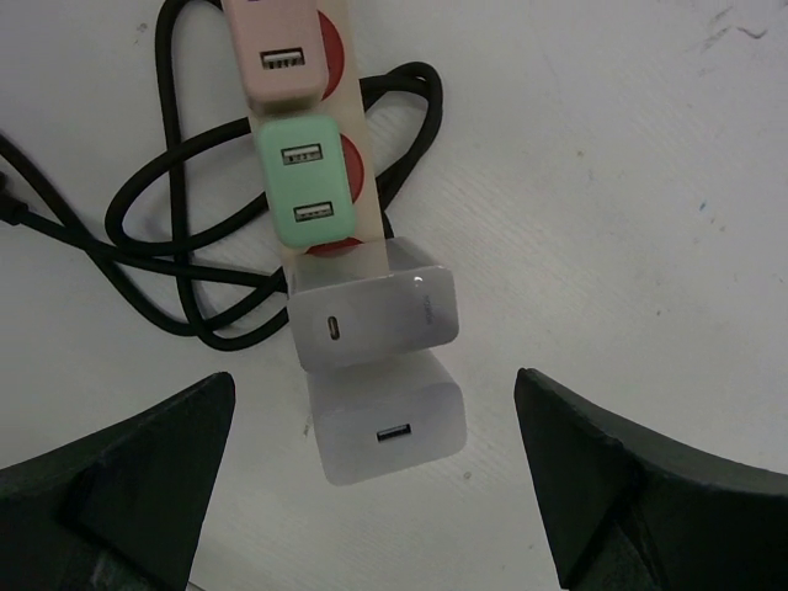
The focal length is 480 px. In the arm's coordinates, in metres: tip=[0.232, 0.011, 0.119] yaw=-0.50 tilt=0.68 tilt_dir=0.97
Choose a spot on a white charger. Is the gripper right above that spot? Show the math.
White charger: pixel (371, 302)
Going straight down, the gripper lands at: (374, 366)
Offset right in the picture ≈ -0.001 m
Offset up in the picture ≈ 0.022 m
Picture right, in the arm's axes = (cos(yaw), sin(yaw)) = (cos(-0.50), sin(-0.50)) = (0.878, -0.479)
Picture up, in the arm's axes = (-sin(yaw), cos(yaw)) = (0.479, 0.878)
Move = offset right × picture right + offset up × picture up = -0.001 × (0.878, -0.479) + 0.022 × (0.479, 0.878) = (0.010, 0.020) m
Target = tip + move = (0.232, 0.011) + (0.010, 0.020) = (0.242, 0.031) m
Distance to move = √(0.010² + 0.020²) = 0.022 m
Lined up (within 0.02 m)? 0.022 ≥ 0.02, so no
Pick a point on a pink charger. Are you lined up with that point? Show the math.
Pink charger: pixel (277, 37)
Going straight down, the gripper lands at: (374, 366)
Offset right in the picture ≈ -0.027 m
Offset up in the picture ≈ 0.100 m
Picture right, in the arm's axes = (cos(yaw), sin(yaw)) = (cos(-0.50), sin(-0.50)) = (0.878, -0.479)
Picture up, in the arm's axes = (-sin(yaw), cos(yaw)) = (0.479, 0.878)
Move = offset right × picture right + offset up × picture up = -0.027 × (0.878, -0.479) + 0.100 × (0.479, 0.878) = (0.024, 0.101) m
Target = tip + move = (0.232, 0.011) + (0.024, 0.101) = (0.256, 0.112) m
Distance to move = √(0.024² + 0.101²) = 0.104 m
Lined up (within 0.02 m)? 0.104 ≥ 0.02, so no
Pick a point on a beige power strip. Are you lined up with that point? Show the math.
Beige power strip: pixel (342, 104)
Going straight down, the gripper lands at: (374, 366)
Offset right in the picture ≈ -0.010 m
Offset up in the picture ≈ 0.094 m
Picture right, in the arm's axes = (cos(yaw), sin(yaw)) = (cos(-0.50), sin(-0.50)) = (0.878, -0.479)
Picture up, in the arm's axes = (-sin(yaw), cos(yaw)) = (0.479, 0.878)
Move = offset right × picture right + offset up × picture up = -0.010 × (0.878, -0.479) + 0.094 × (0.479, 0.878) = (0.036, 0.087) m
Target = tip + move = (0.232, 0.011) + (0.036, 0.087) = (0.268, 0.098) m
Distance to move = √(0.036² + 0.087²) = 0.094 m
Lined up (within 0.02 m)? 0.094 ≥ 0.02, so no
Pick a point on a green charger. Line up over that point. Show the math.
Green charger: pixel (299, 148)
Going straight down, the gripper lands at: (374, 366)
Offset right in the picture ≈ -0.022 m
Offset up in the picture ≈ 0.070 m
Picture right, in the arm's axes = (cos(yaw), sin(yaw)) = (cos(-0.50), sin(-0.50)) = (0.878, -0.479)
Picture up, in the arm's axes = (-sin(yaw), cos(yaw)) = (0.479, 0.878)
Move = offset right × picture right + offset up × picture up = -0.022 × (0.878, -0.479) + 0.070 × (0.479, 0.878) = (0.014, 0.072) m
Target = tip + move = (0.232, 0.011) + (0.014, 0.072) = (0.246, 0.083) m
Distance to move = √(0.014² + 0.072²) = 0.073 m
Lined up to begin with (within 0.02 m)? 0.073 ≥ 0.02, so no
